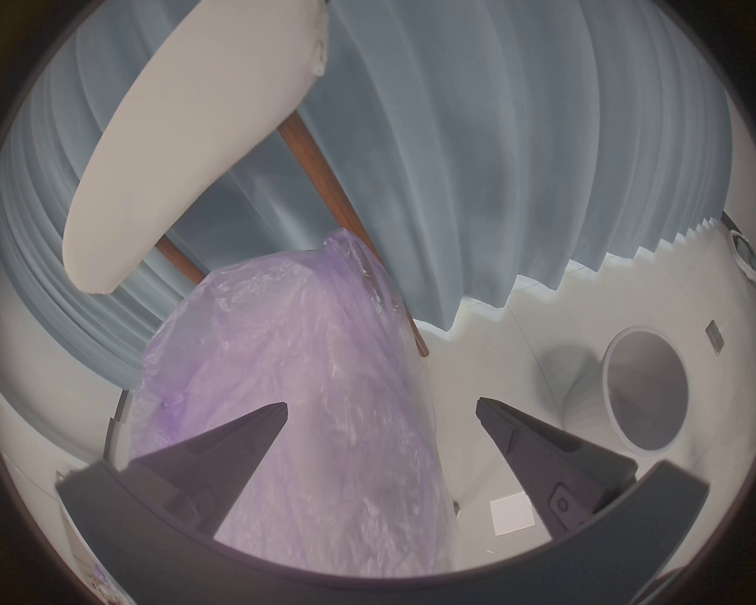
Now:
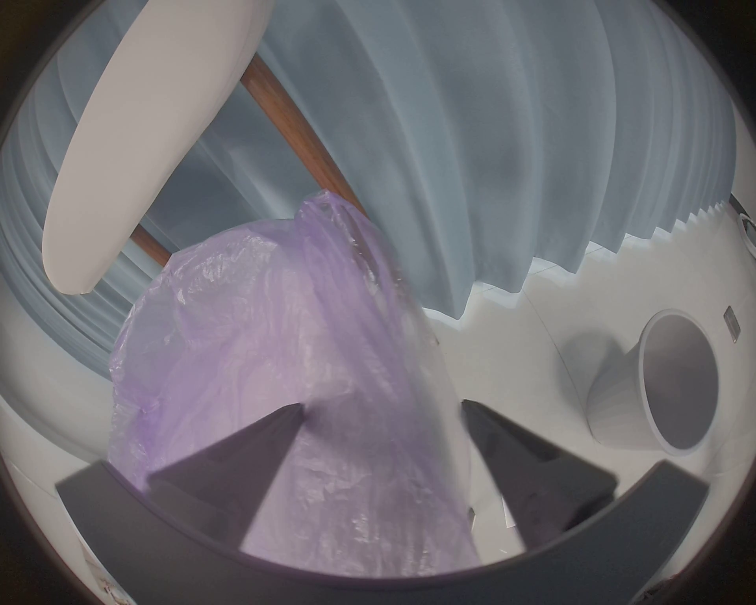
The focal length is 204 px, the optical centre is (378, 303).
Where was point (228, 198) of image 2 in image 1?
[244, 214]
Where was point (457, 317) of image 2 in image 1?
[447, 329]
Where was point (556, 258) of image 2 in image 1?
[538, 277]
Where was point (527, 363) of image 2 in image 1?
[508, 372]
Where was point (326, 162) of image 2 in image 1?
[345, 207]
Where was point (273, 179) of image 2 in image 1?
[290, 204]
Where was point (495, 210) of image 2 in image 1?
[482, 235]
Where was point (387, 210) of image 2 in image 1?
[387, 235]
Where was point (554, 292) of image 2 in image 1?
[537, 307]
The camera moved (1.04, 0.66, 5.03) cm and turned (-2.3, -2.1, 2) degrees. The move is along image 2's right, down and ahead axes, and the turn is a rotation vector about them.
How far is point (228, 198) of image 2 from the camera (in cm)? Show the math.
In image 1: (244, 214)
Lens distortion: too large to triangulate
Depth ≈ 27.7 cm
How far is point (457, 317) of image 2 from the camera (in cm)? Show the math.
In image 1: (447, 329)
Lens distortion: small
With the camera's turn undone = (447, 329) rotated by (2.3, 2.1, -2) degrees = (456, 318)
Shift in x = 456 − 457 = -1 px, too small to triangulate
Depth ≈ 52.8 cm
